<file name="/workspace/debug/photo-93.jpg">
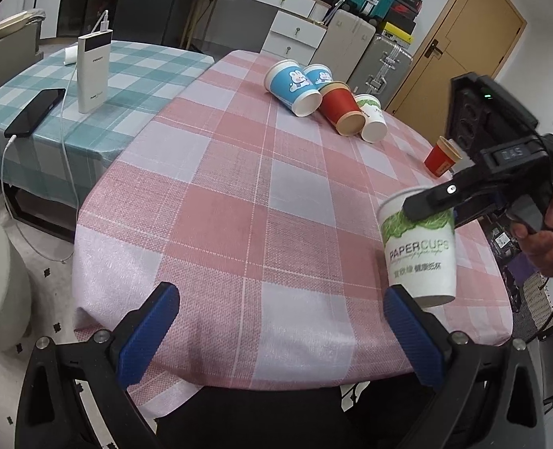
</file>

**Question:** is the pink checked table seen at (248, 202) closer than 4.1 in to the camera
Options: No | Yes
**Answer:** No

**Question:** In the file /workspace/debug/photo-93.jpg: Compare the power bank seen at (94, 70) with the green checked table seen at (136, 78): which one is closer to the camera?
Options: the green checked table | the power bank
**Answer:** the power bank

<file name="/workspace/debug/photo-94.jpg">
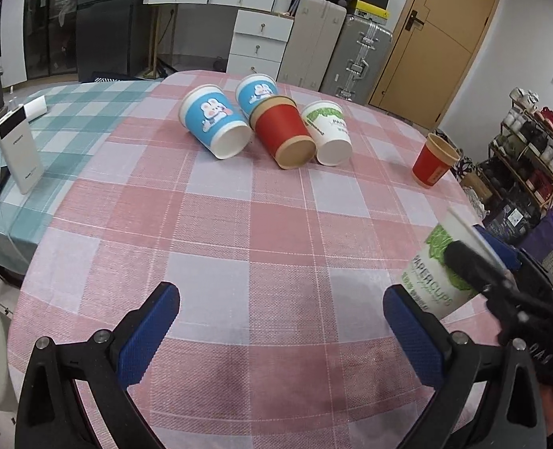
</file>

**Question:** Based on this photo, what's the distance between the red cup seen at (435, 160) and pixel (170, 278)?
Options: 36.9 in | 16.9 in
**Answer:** 16.9 in

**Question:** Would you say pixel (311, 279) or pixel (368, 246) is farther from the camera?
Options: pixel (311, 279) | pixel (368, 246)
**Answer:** pixel (368, 246)

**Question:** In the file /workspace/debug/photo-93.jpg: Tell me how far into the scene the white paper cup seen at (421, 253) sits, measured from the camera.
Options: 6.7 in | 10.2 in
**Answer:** 6.7 in

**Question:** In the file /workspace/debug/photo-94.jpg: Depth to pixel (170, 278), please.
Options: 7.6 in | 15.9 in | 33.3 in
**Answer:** 7.6 in

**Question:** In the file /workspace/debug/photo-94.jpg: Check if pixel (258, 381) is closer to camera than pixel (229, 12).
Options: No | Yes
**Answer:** Yes

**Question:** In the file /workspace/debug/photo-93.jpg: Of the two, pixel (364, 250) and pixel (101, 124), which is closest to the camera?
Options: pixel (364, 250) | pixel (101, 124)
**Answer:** pixel (364, 250)

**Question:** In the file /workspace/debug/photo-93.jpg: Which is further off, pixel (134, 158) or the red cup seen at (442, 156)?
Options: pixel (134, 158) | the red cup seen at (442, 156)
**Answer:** the red cup seen at (442, 156)

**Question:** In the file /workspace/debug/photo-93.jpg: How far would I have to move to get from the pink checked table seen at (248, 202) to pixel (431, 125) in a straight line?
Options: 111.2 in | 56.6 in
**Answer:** 111.2 in

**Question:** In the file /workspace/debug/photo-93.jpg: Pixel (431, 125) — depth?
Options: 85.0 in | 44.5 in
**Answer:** 85.0 in

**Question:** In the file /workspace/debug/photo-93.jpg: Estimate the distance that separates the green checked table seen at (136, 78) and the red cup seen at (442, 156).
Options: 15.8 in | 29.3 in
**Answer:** 29.3 in

